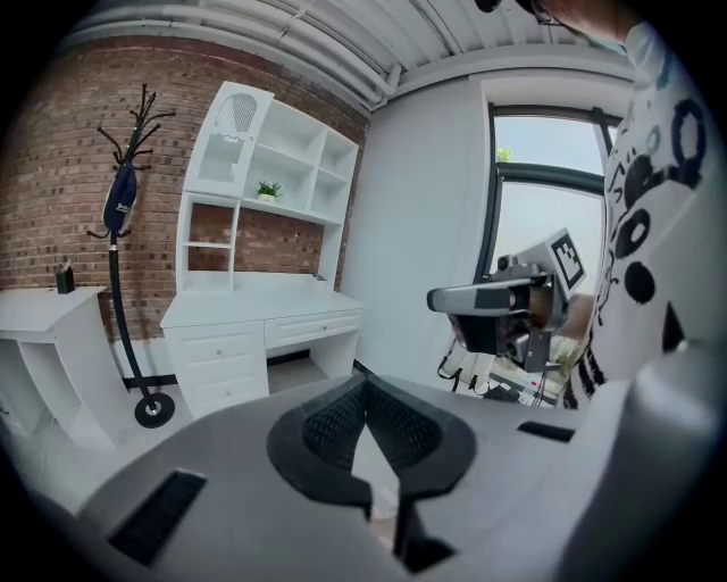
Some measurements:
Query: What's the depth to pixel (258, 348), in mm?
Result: 674 millimeters
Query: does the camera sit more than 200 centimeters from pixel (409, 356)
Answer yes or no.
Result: no
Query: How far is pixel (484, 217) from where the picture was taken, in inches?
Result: 38.8 inches
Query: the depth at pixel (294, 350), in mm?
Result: 1571 millimeters
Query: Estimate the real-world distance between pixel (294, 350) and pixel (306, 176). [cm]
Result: 150.4 centimeters
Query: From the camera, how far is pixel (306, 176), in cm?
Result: 102.3 centimeters
